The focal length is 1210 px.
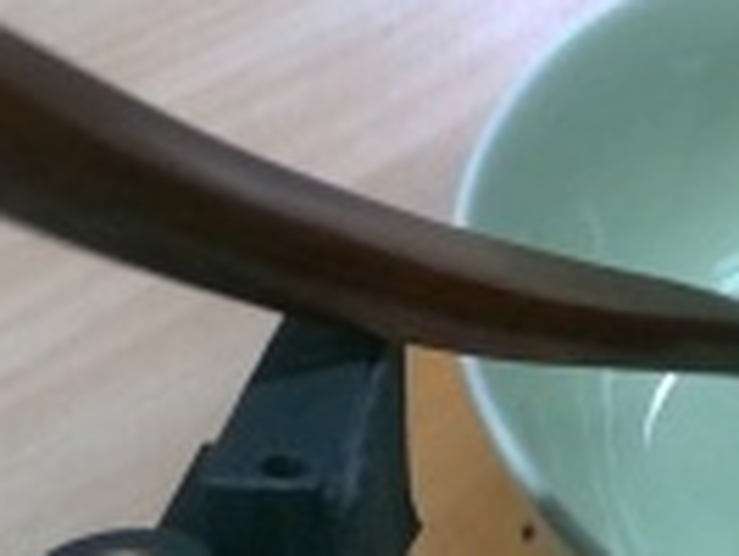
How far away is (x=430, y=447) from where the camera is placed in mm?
206

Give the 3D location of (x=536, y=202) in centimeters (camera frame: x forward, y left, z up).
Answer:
(16.7, -2.4, 1.0)

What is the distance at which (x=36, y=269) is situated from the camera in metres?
0.25

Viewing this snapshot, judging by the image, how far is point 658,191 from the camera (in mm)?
185

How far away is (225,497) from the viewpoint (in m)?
0.07

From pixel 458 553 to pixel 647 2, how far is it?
0.09 meters

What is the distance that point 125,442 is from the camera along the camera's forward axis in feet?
0.72

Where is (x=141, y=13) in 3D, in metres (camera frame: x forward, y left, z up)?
(0.295, 0.053, 0.063)

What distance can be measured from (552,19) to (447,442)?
115 millimetres

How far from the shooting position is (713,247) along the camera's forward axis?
19.3 centimetres

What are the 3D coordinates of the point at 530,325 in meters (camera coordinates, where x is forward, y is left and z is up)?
(0.092, -0.013, -0.004)

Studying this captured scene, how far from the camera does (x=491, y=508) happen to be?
19.7cm

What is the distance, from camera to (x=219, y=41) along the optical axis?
0.935 ft

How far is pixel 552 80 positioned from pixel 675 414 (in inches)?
2.63

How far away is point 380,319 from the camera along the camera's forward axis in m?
0.09

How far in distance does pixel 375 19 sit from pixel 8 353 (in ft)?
0.37
